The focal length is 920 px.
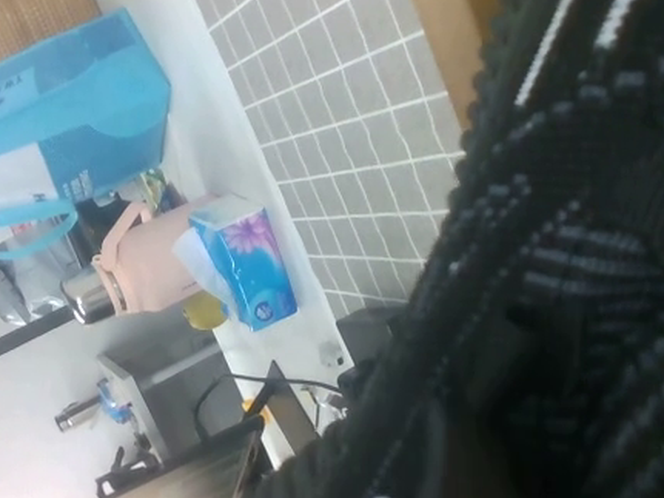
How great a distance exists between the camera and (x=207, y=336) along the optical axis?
354.3cm

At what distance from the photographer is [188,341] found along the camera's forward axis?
11.566 feet

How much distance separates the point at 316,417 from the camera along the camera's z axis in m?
1.18

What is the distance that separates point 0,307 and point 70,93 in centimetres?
84.5

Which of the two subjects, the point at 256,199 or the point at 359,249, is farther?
the point at 256,199

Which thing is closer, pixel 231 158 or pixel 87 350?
pixel 231 158

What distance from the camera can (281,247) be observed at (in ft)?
3.32

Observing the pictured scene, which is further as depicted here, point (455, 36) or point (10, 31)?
point (10, 31)

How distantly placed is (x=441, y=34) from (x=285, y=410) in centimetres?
103.1

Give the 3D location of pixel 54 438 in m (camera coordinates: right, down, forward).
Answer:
(-0.999, 0.683, 3.289)

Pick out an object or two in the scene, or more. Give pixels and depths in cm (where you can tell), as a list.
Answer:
- tissue pack [241, 258]: 102.8 cm
- shoe [620, 264]
- blue bag [33, 108]: 109.5 cm

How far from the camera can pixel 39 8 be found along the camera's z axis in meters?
1.24

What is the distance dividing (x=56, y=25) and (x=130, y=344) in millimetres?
2362

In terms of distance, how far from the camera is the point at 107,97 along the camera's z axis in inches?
43.80

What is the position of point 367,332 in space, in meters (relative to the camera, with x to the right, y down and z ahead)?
(0.031, 0.072, 0.798)

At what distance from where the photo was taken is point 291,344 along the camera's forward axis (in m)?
1.14

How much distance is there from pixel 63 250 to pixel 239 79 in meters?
1.08

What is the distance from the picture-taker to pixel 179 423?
3394mm
